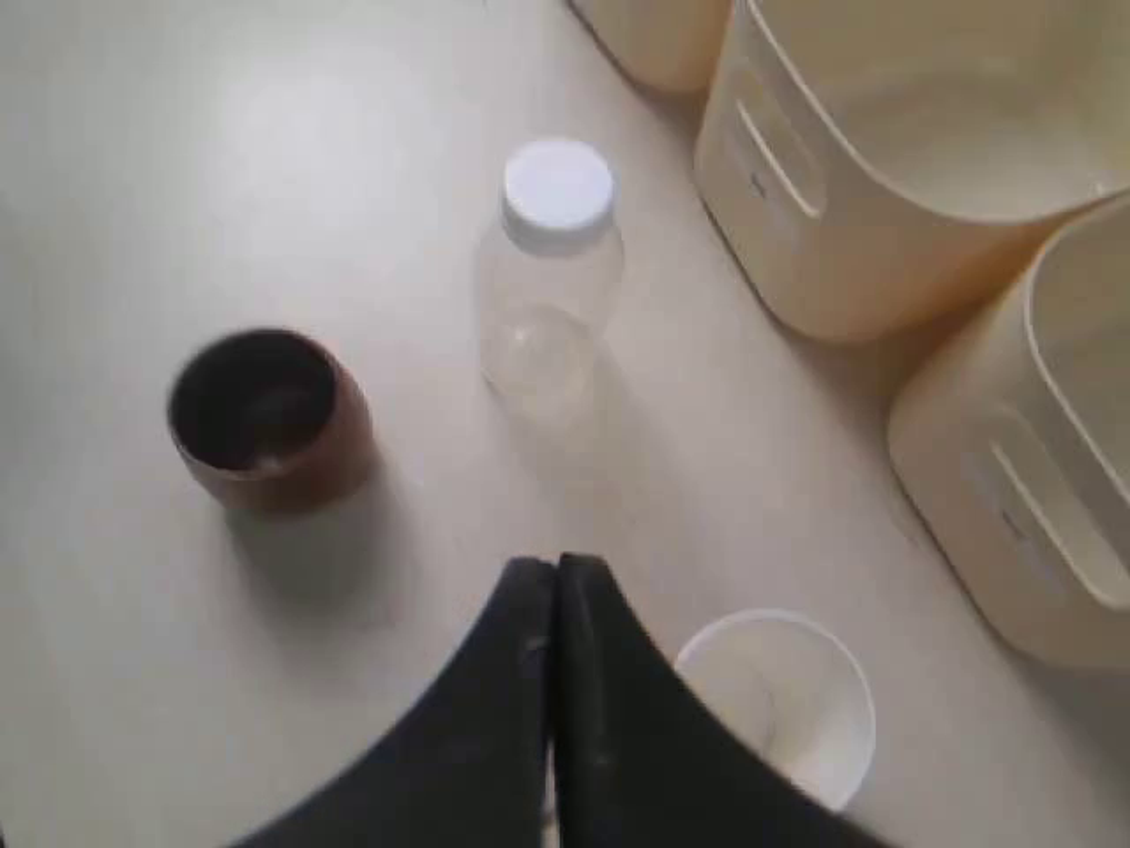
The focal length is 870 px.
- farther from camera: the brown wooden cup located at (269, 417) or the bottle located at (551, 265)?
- The brown wooden cup
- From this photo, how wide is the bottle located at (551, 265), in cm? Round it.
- 6cm
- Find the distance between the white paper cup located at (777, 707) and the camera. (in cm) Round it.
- 38cm
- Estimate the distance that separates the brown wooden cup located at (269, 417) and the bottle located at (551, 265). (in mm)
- 155mm
